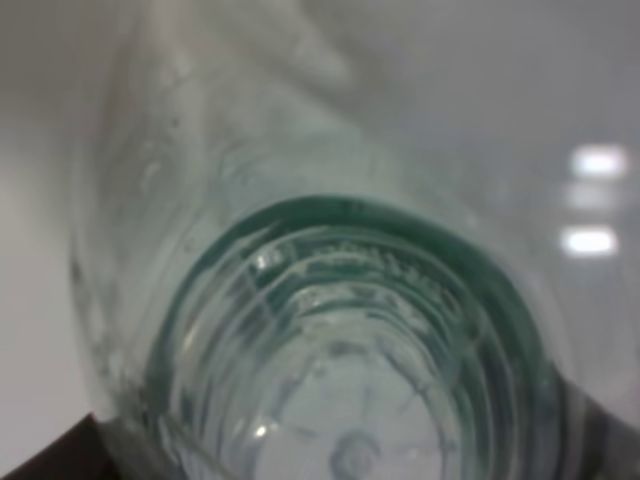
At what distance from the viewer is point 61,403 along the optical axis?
0.593 ft

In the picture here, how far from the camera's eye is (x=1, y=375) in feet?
0.561

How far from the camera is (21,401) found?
0.174 m

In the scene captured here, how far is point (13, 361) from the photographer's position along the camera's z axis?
0.174 metres

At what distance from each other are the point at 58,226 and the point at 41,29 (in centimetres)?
6.0

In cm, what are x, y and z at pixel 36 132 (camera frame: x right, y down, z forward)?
(-8.5, -3.2, 18.4)

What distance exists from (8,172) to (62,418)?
0.240ft

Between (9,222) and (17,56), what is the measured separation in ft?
0.163

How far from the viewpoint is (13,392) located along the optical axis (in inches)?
6.80

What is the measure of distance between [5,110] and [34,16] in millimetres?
31

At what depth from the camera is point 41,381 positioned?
0.178m

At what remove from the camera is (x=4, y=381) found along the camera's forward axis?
171mm

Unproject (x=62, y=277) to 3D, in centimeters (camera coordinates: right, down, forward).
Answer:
(-7.8, 1.1, 18.5)

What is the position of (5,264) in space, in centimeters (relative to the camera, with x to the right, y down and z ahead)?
(-9.0, 0.7, 17.5)

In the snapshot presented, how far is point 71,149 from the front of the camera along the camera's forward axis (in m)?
0.191

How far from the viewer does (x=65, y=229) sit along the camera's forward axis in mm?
188
